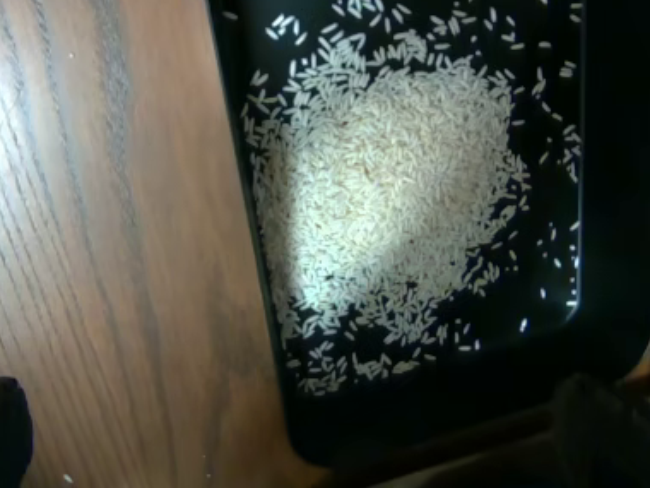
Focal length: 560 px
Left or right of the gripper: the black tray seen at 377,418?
right
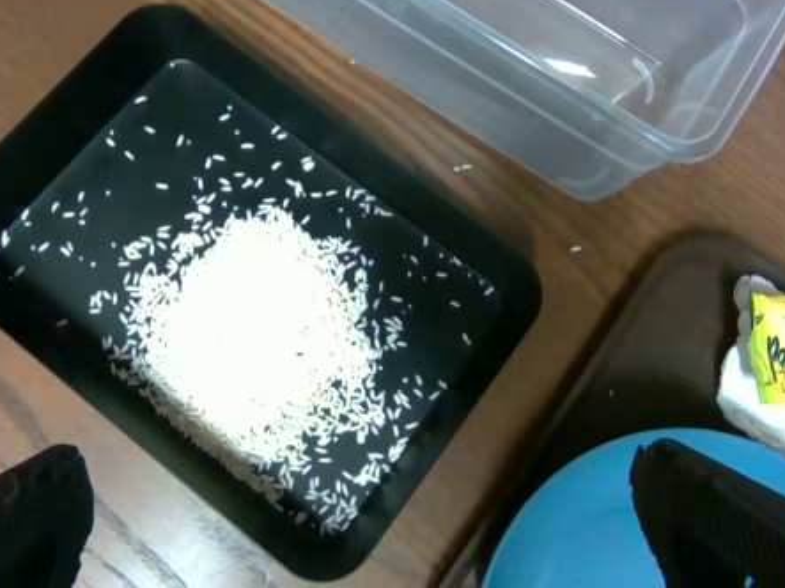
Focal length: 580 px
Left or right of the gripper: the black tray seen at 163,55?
left
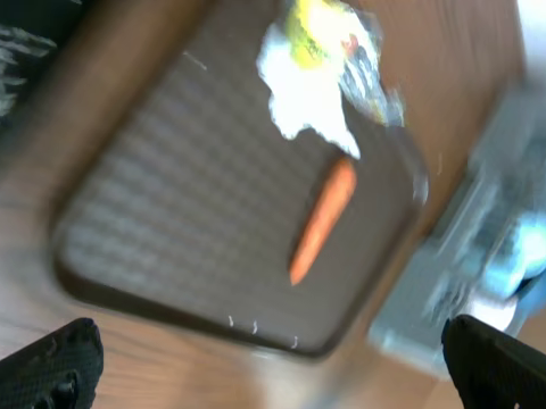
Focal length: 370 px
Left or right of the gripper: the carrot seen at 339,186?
right
